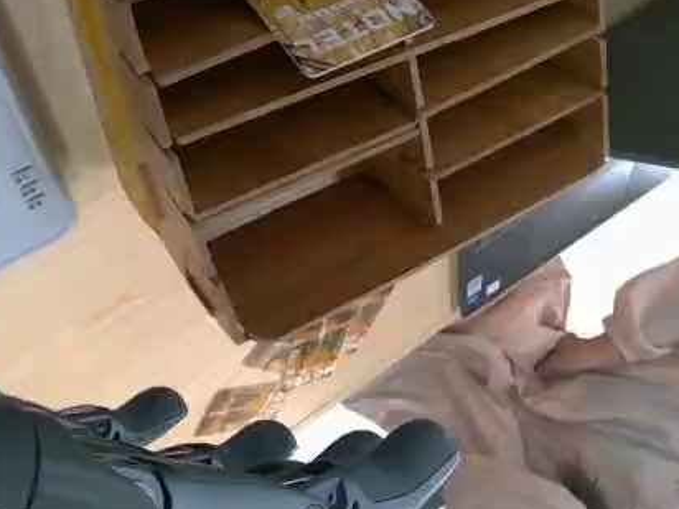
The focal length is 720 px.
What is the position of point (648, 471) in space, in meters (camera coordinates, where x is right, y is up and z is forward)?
(0.369, -0.263, 0.903)

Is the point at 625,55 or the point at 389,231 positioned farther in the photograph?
the point at 625,55

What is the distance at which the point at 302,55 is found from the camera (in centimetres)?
23.8

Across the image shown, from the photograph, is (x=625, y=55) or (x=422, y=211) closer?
(x=422, y=211)

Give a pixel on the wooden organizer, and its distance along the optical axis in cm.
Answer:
(351, 139), 28.0 cm

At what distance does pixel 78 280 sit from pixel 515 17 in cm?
25.4

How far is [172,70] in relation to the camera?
22.8 cm

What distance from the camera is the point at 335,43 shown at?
0.243 metres

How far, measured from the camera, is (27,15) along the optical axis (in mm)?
271

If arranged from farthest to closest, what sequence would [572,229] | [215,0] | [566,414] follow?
1. [566,414]
2. [572,229]
3. [215,0]

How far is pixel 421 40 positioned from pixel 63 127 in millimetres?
162

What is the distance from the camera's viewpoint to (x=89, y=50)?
0.279 metres

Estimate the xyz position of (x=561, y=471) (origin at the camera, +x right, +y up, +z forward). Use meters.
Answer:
(0.275, -0.275, 0.932)

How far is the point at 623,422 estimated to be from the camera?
3.116ft

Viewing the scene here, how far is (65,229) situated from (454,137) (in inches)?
7.08

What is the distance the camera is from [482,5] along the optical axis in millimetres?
299

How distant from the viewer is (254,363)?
1.788ft

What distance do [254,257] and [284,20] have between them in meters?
0.103
